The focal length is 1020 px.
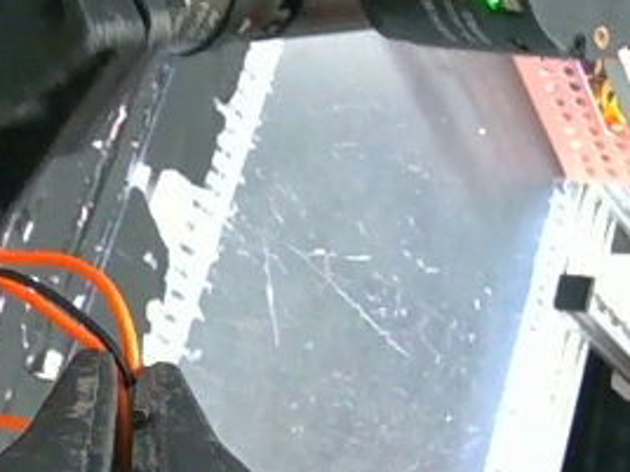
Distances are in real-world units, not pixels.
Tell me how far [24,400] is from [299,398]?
0.626ft

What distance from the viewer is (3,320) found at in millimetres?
402

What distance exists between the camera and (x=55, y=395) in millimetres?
119

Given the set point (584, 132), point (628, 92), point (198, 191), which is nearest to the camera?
point (198, 191)

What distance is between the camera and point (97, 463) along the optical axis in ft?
0.312

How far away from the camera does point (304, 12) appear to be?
10.29 inches

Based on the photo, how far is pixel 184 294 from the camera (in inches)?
19.15

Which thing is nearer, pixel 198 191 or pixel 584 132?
pixel 198 191

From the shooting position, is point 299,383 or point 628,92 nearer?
point 299,383

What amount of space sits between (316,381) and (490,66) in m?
0.272

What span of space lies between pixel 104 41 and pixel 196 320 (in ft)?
1.077

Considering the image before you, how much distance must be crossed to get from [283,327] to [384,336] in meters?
0.100

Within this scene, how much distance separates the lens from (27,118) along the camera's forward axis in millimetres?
199

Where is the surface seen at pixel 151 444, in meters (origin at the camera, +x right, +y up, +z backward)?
(-0.017, -0.021, -0.101)

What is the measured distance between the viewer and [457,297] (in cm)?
70.3

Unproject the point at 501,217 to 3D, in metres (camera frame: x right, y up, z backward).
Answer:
(0.126, 0.013, -0.747)

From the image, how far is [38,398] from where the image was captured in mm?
417

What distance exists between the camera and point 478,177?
719mm

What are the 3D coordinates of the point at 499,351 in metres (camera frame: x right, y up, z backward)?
(0.127, -0.082, -0.757)

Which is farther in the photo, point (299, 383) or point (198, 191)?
point (299, 383)

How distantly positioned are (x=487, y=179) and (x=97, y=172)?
0.356 metres

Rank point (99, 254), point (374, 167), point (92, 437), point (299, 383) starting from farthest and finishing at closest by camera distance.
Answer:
point (374, 167), point (299, 383), point (99, 254), point (92, 437)

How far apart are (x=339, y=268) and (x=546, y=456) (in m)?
0.328
